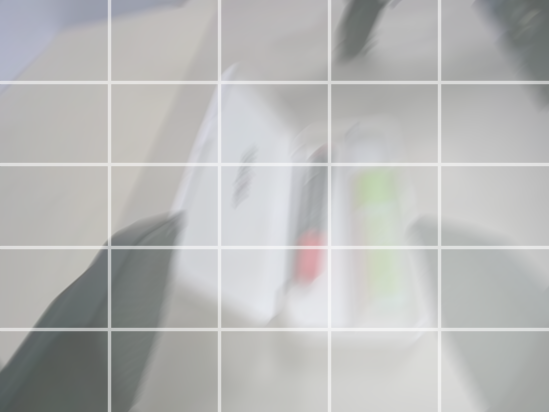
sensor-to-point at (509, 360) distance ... 62 mm
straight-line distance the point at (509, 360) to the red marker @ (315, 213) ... 195 mm
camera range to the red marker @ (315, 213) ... 255 mm
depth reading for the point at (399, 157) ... 296 mm
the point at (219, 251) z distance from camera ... 190 mm
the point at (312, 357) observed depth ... 213 mm
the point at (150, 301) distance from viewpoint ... 77 mm
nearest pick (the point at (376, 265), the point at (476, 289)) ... the point at (476, 289)
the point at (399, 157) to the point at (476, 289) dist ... 242 mm
